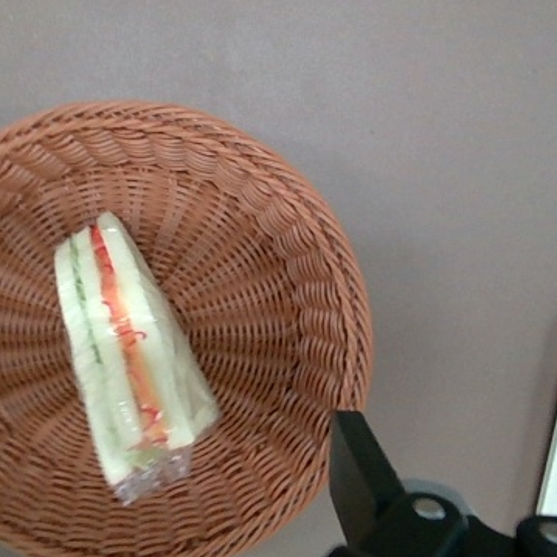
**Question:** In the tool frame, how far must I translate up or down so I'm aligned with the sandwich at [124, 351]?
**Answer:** Down 37 millimeters.

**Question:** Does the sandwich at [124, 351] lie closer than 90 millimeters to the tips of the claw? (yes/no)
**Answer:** No.

